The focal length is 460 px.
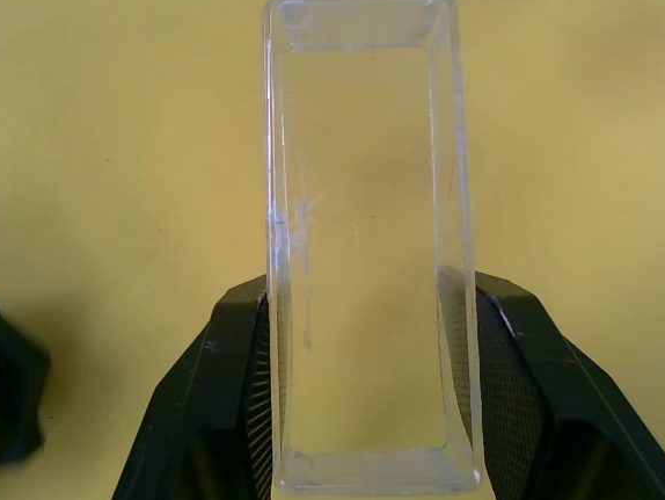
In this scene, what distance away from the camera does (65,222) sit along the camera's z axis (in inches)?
5.22

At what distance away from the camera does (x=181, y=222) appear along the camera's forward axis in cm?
13.5

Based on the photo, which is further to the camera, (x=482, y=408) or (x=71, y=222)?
(x=71, y=222)

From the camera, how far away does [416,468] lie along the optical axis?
0.288 feet

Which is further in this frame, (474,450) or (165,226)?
(165,226)

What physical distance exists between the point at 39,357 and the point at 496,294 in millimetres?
112

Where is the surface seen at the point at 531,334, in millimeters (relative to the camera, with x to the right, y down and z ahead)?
(30, 13, 69)

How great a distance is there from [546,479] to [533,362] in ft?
0.052

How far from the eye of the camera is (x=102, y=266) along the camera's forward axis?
0.132 m

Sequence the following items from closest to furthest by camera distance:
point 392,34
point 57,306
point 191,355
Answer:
point 191,355, point 392,34, point 57,306

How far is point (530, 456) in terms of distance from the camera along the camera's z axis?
2.48 inches

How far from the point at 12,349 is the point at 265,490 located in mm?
81

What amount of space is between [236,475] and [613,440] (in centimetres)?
5.0

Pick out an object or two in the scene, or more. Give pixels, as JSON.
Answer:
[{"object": "clear cover", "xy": [368, 248]}]

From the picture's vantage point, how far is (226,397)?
2.40 inches

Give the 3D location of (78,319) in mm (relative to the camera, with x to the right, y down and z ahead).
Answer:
(-74, 20, 128)

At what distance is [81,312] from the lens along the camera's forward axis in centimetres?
12.9

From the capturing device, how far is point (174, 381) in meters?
0.064
